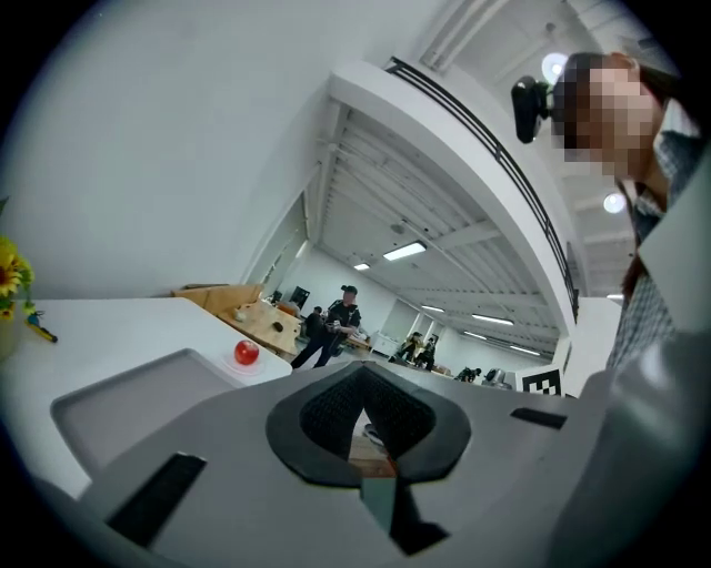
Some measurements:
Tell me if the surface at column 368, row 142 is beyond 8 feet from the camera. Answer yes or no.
no
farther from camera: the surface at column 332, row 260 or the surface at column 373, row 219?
the surface at column 332, row 260
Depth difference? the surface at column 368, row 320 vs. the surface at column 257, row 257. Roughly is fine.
11 feet
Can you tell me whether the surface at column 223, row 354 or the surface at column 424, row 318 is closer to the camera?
the surface at column 223, row 354
